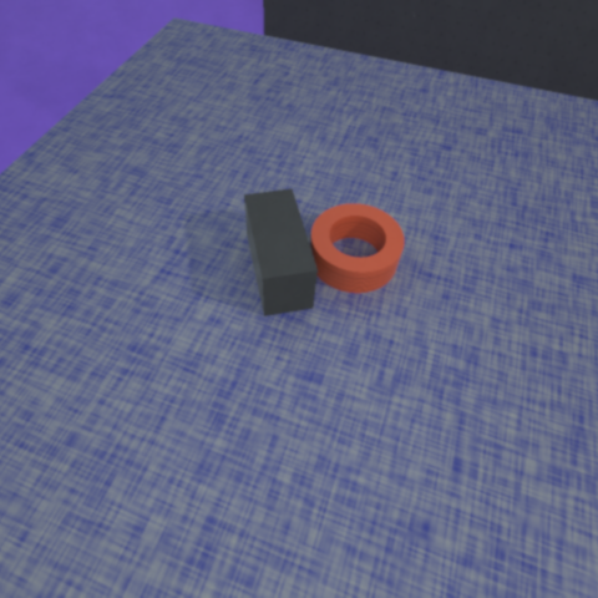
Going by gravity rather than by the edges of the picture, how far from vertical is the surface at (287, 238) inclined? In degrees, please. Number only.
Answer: 90
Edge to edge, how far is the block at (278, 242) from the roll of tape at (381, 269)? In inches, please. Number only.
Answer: 0.2
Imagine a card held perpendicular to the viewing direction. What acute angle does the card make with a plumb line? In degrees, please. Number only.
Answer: 55
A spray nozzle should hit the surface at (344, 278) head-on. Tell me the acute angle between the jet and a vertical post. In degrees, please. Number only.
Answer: 90
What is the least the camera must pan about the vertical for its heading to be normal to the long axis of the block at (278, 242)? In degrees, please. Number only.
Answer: 78
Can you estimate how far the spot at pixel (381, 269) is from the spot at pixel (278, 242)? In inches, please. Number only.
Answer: 2.3
